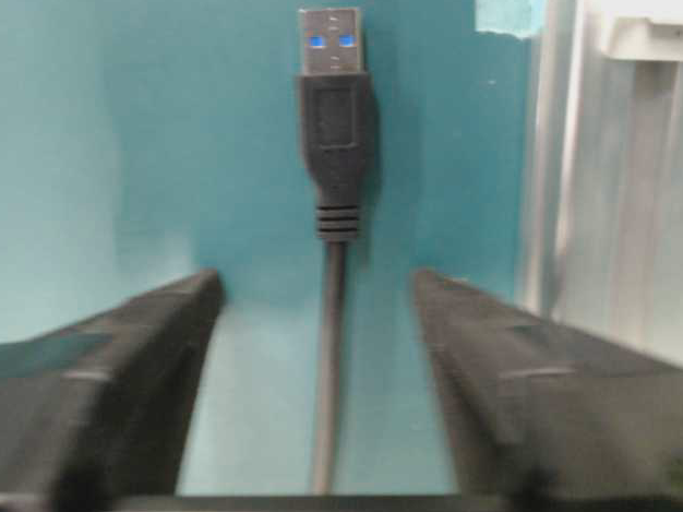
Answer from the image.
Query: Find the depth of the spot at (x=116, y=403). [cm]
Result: 9.6 cm
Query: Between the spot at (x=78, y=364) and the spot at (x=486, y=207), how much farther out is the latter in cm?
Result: 6.4 cm
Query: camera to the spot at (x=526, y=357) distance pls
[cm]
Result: 9.8 cm
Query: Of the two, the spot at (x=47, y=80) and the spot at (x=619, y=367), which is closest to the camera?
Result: the spot at (x=619, y=367)
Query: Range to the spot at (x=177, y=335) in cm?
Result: 12.2 cm
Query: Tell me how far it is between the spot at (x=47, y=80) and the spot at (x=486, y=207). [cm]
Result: 9.8 cm
